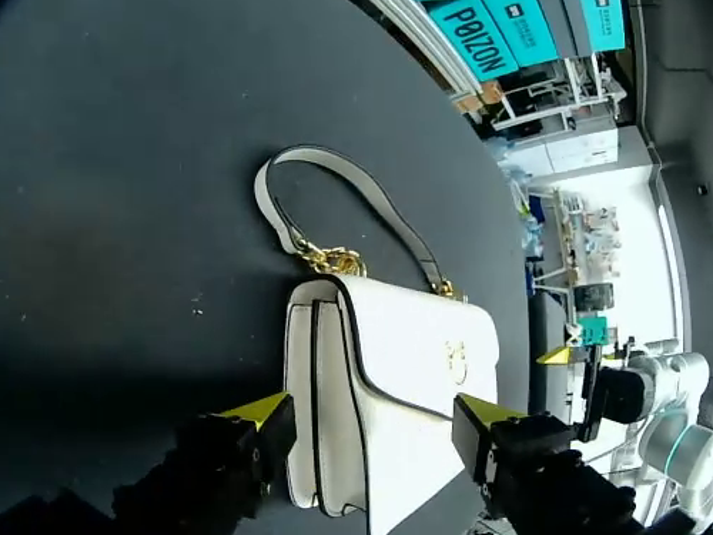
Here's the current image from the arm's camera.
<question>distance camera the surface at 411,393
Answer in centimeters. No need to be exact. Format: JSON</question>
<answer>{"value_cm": 15}</answer>
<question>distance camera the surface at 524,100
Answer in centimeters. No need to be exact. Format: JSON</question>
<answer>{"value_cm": 290}</answer>
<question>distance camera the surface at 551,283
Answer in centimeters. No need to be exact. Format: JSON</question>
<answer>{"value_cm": 404}</answer>
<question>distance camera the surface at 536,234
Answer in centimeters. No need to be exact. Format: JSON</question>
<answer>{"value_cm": 376}</answer>
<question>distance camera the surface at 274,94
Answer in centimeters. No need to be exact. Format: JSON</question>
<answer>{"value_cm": 18}</answer>
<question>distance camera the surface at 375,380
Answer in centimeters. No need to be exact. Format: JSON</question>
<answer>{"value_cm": 13}</answer>
